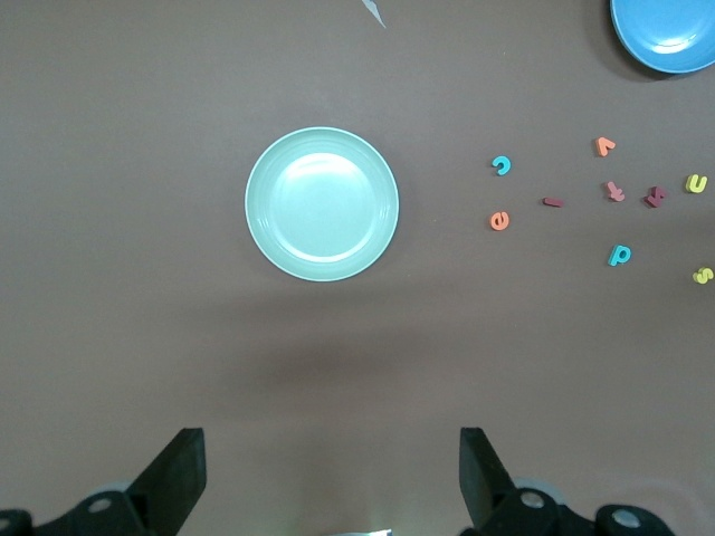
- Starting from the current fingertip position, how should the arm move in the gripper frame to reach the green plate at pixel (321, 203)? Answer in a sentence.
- You'd move 0.044 meters to the left, 0.118 meters up and 0.427 meters forward.
